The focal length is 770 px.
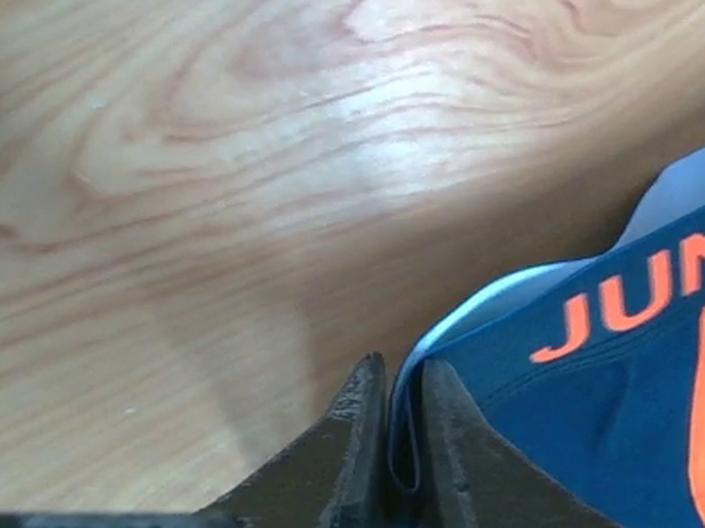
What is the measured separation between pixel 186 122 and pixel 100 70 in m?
0.017

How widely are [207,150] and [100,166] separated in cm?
1.9

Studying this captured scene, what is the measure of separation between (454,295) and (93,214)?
81 millimetres

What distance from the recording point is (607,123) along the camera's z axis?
177 millimetres

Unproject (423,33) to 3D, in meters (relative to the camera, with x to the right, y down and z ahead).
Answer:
(0.014, -0.045, 0.151)

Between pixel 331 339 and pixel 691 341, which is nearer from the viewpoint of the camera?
pixel 331 339

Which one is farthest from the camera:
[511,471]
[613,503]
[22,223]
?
[613,503]

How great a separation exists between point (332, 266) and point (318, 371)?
0.025m

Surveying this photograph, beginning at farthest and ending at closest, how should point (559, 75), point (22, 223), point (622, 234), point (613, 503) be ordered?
point (613, 503) → point (622, 234) → point (559, 75) → point (22, 223)

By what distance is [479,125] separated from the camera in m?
0.164

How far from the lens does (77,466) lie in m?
0.160

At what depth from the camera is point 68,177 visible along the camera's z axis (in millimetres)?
138

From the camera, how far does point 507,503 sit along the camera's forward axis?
0.080 meters

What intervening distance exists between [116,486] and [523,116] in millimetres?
118

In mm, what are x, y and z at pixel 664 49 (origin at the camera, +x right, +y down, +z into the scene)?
(72, -50, 175)

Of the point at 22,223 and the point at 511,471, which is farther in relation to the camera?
the point at 22,223

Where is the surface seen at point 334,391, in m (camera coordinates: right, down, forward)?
(-0.004, 0.029, 0.177)

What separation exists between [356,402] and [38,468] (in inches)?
3.02

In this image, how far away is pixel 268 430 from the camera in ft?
0.573

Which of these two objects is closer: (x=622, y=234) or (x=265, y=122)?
(x=265, y=122)

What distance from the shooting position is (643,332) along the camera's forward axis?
0.596 ft

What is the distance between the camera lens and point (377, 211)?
16.3cm

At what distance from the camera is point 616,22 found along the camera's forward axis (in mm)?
167
